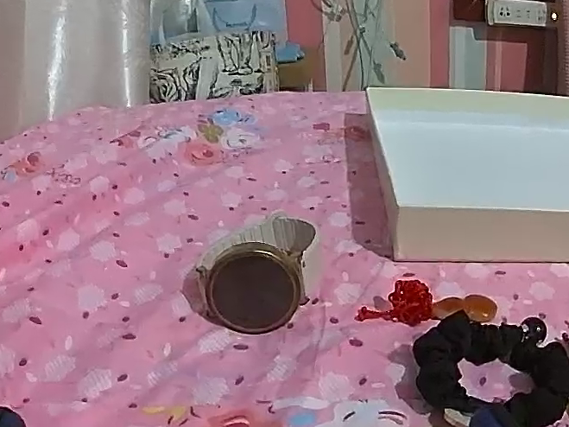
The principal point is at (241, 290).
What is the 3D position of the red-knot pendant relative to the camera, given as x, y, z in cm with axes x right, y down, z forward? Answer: (7.5, 2.0, 23.9)
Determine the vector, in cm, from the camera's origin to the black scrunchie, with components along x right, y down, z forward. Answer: (10.5, 4.7, 20.6)
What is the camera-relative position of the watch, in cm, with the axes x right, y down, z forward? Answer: (0.5, 1.2, 24.3)
